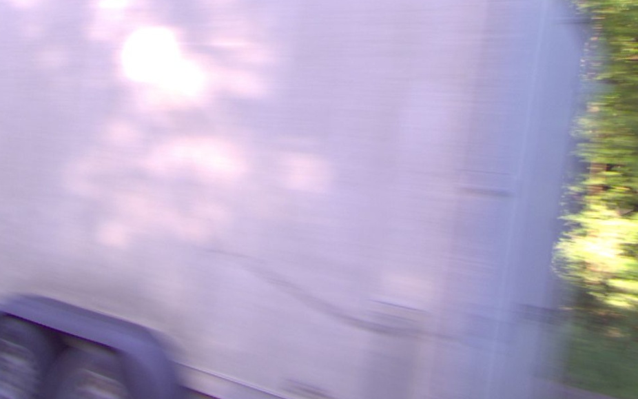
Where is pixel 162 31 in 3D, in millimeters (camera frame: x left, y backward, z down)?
(872, -3797, -900)

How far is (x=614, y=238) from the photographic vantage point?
10.8 m

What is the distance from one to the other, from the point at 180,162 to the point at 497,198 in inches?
67.1

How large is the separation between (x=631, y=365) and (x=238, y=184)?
661 centimetres

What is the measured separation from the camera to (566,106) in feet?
12.0

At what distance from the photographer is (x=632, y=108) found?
9157mm

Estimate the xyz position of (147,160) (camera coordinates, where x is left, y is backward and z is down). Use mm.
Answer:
(936, -3728, -204)

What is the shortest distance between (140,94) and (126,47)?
0.32 m

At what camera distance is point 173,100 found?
371cm

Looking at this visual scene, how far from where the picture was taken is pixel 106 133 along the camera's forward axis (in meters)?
3.92

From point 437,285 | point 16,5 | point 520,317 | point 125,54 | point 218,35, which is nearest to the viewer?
point 437,285

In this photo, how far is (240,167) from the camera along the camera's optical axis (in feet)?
11.1

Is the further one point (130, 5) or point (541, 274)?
point (130, 5)

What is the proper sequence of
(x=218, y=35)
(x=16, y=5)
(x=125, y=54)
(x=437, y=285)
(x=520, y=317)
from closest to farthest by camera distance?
1. (x=437, y=285)
2. (x=520, y=317)
3. (x=218, y=35)
4. (x=125, y=54)
5. (x=16, y=5)

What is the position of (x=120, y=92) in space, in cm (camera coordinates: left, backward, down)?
(113, -390, -59)

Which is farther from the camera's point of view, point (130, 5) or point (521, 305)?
point (130, 5)

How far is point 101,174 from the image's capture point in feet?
12.7

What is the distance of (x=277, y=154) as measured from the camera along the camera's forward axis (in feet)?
10.8

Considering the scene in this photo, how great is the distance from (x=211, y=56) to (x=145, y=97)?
1.61ft

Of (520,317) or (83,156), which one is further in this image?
(83,156)

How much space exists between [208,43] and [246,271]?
3.90ft

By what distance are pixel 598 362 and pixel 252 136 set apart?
6.09 meters

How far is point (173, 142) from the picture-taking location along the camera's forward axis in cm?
364
